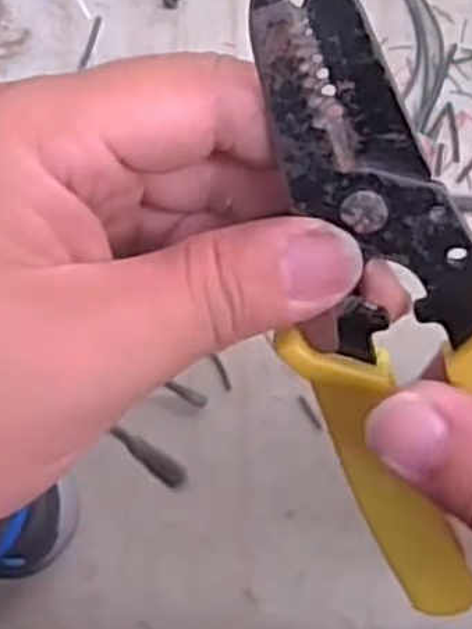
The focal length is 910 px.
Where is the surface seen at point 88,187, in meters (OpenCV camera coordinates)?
(-0.027, -0.023, 0.164)

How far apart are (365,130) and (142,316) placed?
0.175ft

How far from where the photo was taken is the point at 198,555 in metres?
0.77

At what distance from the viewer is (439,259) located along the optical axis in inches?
7.01

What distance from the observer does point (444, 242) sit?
0.18 m

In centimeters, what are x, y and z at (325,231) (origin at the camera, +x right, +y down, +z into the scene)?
(1.7, -1.6, 17.4)

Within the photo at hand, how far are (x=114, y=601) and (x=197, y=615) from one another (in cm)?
6.5

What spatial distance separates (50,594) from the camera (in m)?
0.75

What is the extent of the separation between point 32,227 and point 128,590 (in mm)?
644

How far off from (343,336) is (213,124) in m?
0.06

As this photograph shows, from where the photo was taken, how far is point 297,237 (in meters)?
0.17

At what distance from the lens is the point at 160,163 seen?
0.17 m

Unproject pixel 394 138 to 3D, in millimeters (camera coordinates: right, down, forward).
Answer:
(30, -33, 168)

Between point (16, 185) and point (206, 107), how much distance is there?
3.7 centimetres

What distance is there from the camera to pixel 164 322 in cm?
16.6

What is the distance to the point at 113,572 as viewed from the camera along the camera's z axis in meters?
0.76

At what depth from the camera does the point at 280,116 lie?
0.17m
